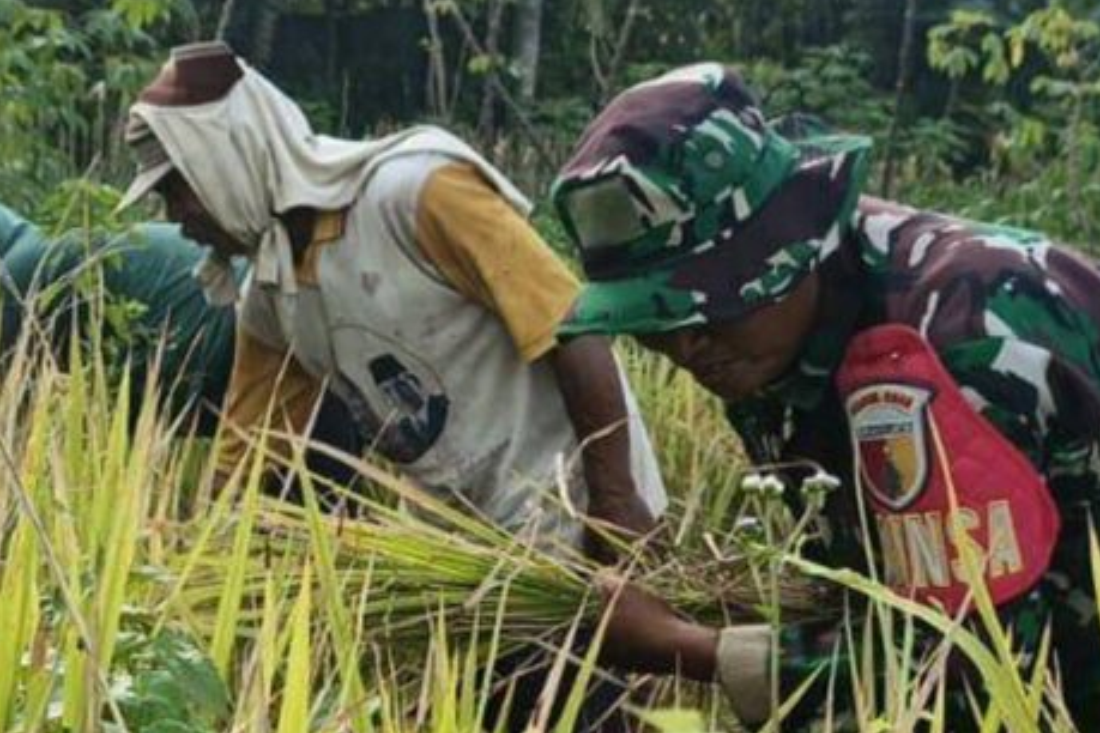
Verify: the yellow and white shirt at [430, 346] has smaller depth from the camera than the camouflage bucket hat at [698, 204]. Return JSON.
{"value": false}

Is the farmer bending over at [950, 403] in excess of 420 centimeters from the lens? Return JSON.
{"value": false}

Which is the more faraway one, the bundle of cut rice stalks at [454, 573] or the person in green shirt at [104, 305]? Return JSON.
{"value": "person in green shirt"}

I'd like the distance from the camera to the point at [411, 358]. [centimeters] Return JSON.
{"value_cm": 321.1}

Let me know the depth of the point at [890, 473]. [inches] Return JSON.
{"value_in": 92.4}

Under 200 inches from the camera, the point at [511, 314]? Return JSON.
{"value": true}

